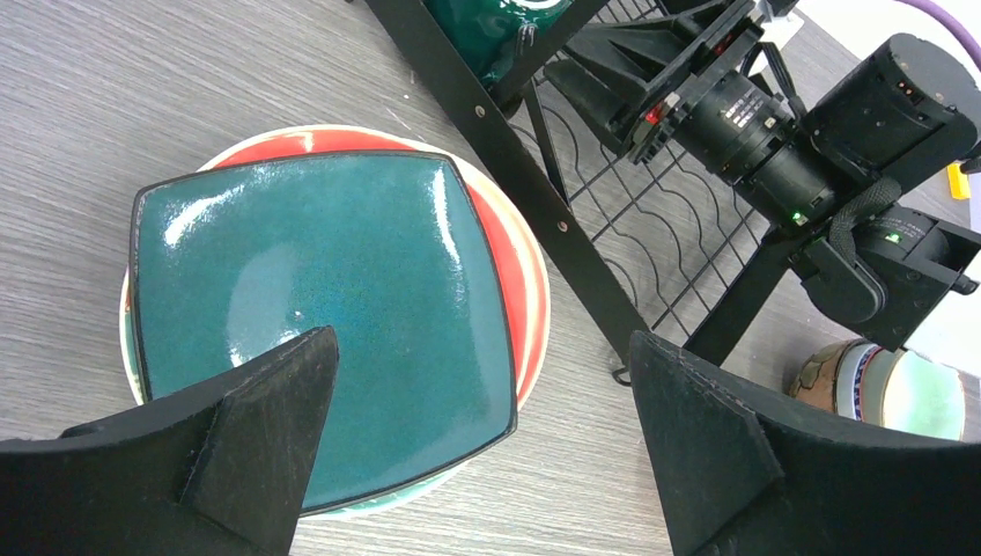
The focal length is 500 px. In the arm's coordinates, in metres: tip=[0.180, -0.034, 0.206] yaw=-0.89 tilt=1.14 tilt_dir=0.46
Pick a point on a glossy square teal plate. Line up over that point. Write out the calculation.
Glossy square teal plate: pixel (294, 243)
Going straight down, the gripper lands at: (371, 362)
Offset right in the image: about -0.045 m
Offset up in the image: about 0.062 m
Image right, in the arm's axes = (cos(yaw), sin(yaw)) = (cos(-0.89), sin(-0.89)) = (0.629, -0.777)
Image up, in the arm's axes = (-sin(yaw), cos(yaw)) = (0.777, 0.629)
Move = offset right * image right + offset up * image up = -0.045 * (0.629, -0.777) + 0.062 * (0.777, 0.629) = (0.020, 0.074) m
Goal = tip + move = (0.180, -0.034) + (0.020, 0.074) = (0.200, 0.040) m
Distance to move = sqrt(0.020^2 + 0.074^2) = 0.077 m
Lined up before the move (within 0.02 m)? 0.077 >= 0.02, so no
